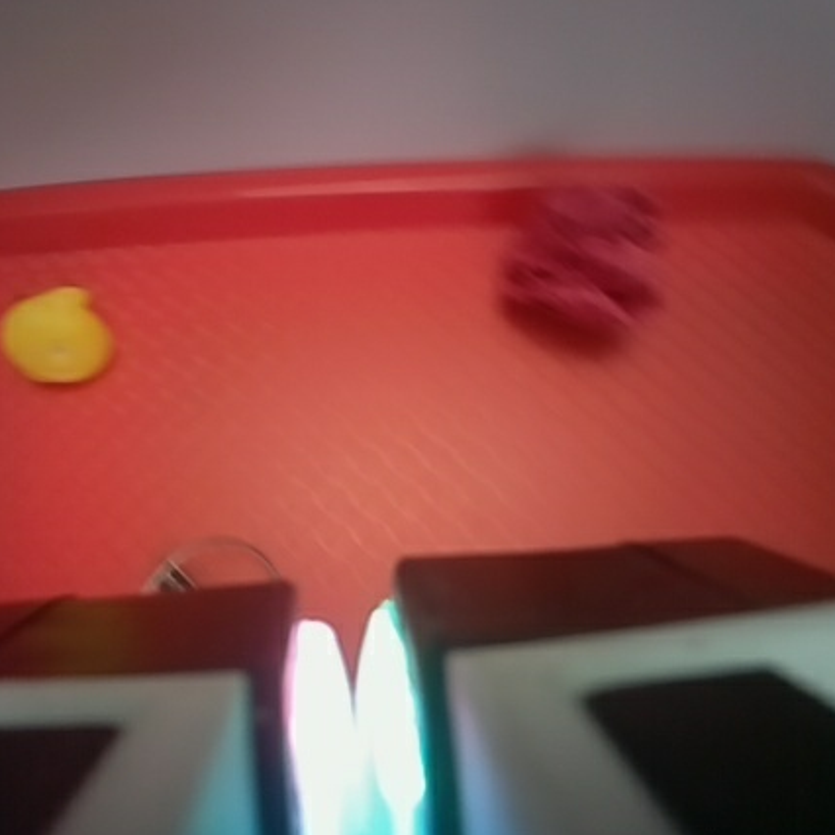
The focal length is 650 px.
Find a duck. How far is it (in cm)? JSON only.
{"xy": [57, 336], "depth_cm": 21.1}
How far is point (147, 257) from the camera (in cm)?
22.6
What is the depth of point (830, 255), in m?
0.225
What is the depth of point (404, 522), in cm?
20.5
